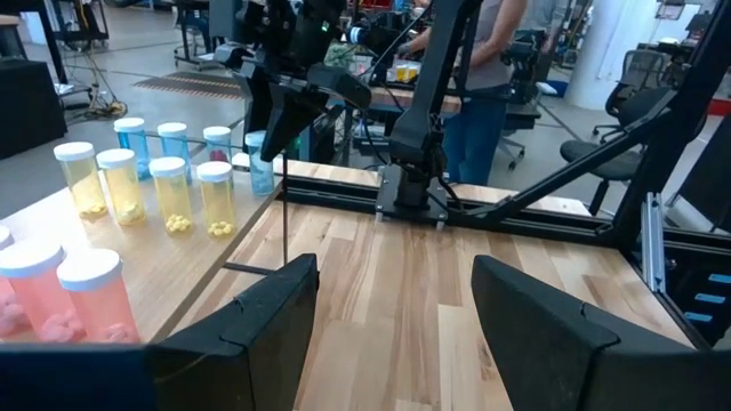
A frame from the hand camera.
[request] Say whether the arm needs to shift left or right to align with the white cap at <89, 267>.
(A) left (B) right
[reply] A
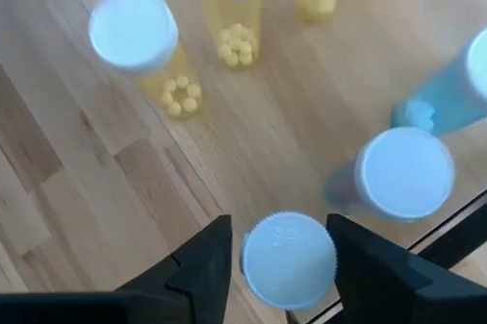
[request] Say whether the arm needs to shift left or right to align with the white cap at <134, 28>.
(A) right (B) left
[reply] B
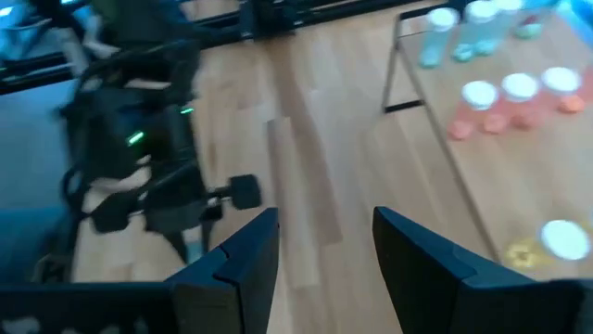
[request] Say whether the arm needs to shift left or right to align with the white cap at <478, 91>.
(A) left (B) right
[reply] B
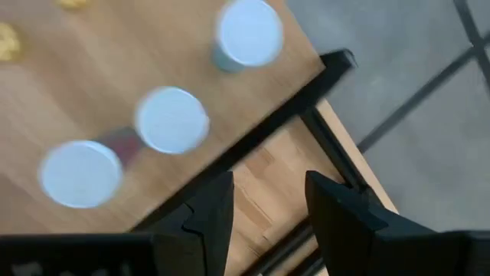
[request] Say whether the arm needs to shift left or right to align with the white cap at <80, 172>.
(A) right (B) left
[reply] B
